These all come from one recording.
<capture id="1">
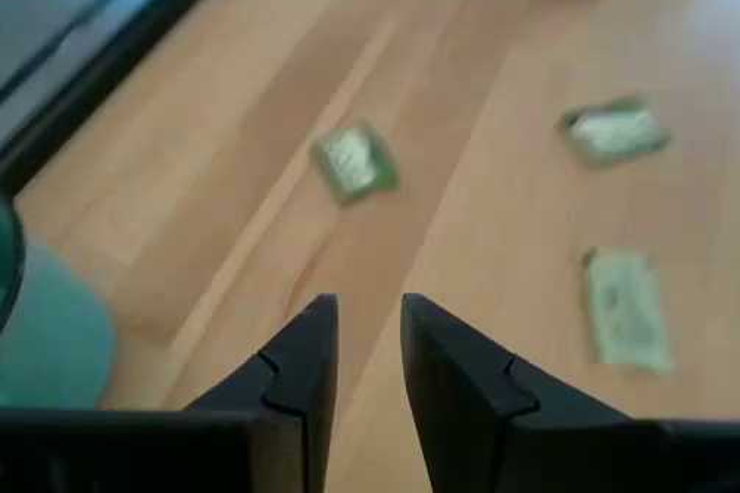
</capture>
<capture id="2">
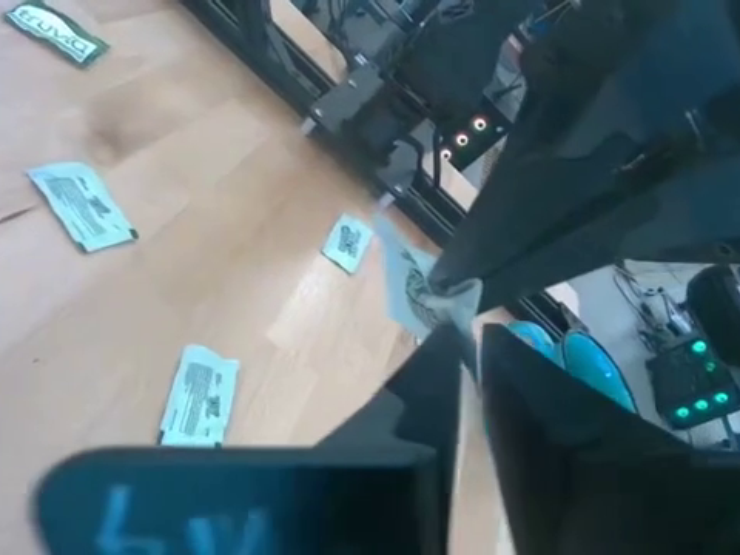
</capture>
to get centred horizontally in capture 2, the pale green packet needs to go right.
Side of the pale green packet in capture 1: right.
